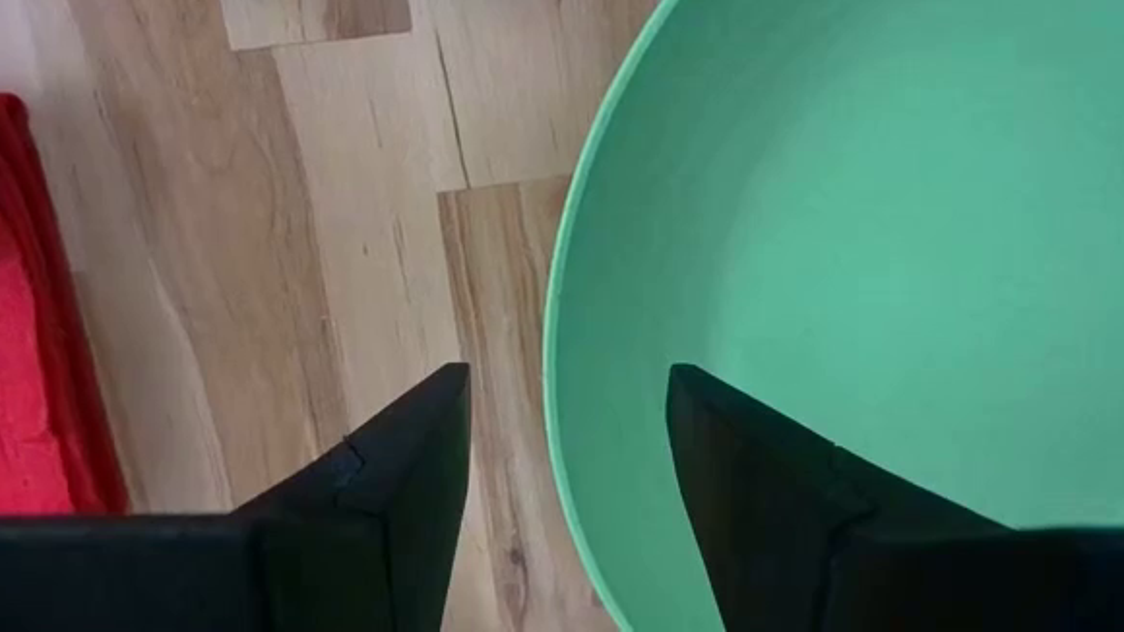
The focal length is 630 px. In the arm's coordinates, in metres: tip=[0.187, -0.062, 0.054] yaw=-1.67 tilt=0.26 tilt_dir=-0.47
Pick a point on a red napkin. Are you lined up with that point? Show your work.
Red napkin: pixel (2, 427)
Where the gripper would land: (559, 368)
Error right in the picture ≈ -0.130 m
Error up in the picture ≈ -0.018 m
Picture right, in the arm's axes = (cos(yaw), sin(yaw)) = (cos(-1.67), sin(-1.67)) = (-0.099, -0.995)
Picture up, in the arm's axes = (-sin(yaw), cos(yaw)) = (0.995, -0.099)
Move = error right × picture right + error up × picture up = -0.130 × (-0.099, -0.995) + (-0.018) × (0.995, -0.099) = (-0.005, 0.131) m
Target = tip + move = (0.187, -0.062) + (-0.005, 0.131) = (0.182, 0.069) m
Distance to move = √((-0.005)² + 0.131²) = 0.131 m
Lined up (within 0.02 m)? 0.131 ≥ 0.02, so no
